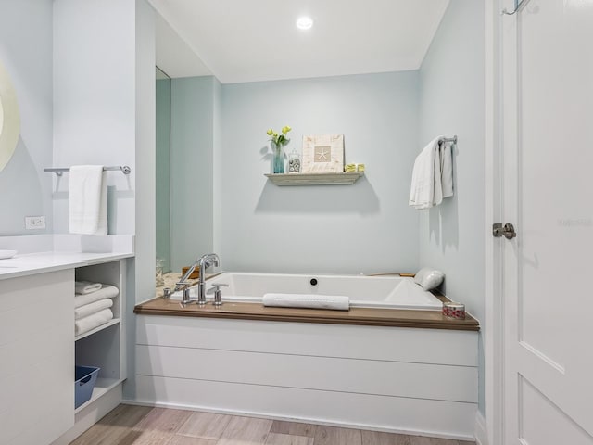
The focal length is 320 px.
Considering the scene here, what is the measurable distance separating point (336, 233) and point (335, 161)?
0.65 meters

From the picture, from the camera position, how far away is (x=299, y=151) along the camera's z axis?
9.78 feet

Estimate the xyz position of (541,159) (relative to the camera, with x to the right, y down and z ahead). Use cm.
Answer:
(88, -22, 115)

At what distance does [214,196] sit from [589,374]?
2698 millimetres

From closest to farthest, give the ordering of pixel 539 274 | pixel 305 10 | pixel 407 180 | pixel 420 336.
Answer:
pixel 539 274 → pixel 420 336 → pixel 305 10 → pixel 407 180

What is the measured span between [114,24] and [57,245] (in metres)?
1.38

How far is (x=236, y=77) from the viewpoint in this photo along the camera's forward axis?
3.06 meters

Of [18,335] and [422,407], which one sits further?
[422,407]

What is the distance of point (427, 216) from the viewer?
2568 mm

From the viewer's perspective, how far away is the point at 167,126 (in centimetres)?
297

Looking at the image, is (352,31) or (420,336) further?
(352,31)

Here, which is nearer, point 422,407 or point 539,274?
point 539,274

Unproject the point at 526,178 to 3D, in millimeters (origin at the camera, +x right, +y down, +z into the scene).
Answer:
(894, -171, 1248)

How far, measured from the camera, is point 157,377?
1.89m

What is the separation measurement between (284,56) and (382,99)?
0.94m

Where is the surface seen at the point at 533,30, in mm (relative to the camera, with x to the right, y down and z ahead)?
(885, -719, 1202)

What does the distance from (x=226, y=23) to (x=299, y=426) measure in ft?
8.55

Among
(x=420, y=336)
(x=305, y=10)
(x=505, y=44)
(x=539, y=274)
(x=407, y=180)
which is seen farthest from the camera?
(x=407, y=180)

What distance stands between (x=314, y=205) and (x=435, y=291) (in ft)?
4.16

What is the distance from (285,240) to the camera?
9.93 ft

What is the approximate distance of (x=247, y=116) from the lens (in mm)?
3092

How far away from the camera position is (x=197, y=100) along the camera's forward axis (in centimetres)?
298

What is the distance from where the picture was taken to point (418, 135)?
2.84m
